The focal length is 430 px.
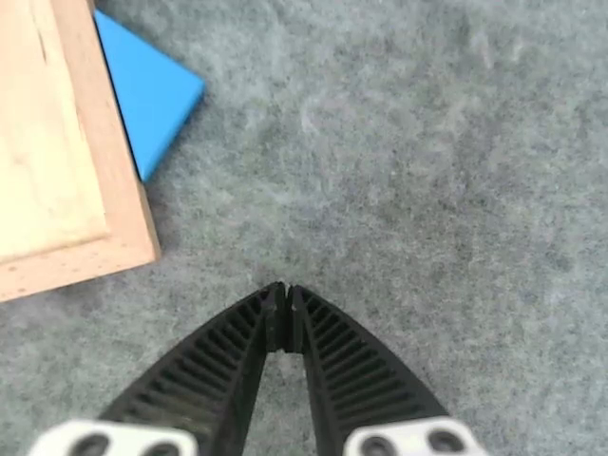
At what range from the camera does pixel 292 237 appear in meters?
0.137

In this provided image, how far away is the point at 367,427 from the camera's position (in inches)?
3.05

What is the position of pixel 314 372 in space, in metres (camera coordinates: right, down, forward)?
(0.003, 0.033, 0.095)

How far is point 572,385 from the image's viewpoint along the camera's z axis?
15.5 centimetres

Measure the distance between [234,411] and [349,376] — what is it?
0.082ft

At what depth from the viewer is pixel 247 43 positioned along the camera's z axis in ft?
0.449

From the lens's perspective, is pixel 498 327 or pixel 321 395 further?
pixel 498 327

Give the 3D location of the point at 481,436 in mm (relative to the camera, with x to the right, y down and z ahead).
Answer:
(62, 73, 148)

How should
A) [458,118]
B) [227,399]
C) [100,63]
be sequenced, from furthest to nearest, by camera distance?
[458,118], [100,63], [227,399]

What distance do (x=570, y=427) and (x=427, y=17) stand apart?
0.153 m

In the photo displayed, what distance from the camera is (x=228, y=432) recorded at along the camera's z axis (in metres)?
0.084

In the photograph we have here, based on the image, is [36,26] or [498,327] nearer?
[36,26]

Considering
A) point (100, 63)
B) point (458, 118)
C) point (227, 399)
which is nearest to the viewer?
point (227, 399)

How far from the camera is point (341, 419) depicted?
0.081 metres

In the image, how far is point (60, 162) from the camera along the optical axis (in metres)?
0.124

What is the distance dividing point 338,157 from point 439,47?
0.052m

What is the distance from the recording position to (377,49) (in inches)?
5.66

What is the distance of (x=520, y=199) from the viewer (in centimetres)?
15.2

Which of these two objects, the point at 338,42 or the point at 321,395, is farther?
the point at 338,42

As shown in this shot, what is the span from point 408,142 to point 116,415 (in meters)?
0.114

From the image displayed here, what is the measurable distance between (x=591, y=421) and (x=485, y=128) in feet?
0.371

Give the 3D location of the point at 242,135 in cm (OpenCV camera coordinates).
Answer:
(-1.8, -2.8, 13.6)

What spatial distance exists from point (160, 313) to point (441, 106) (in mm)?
114
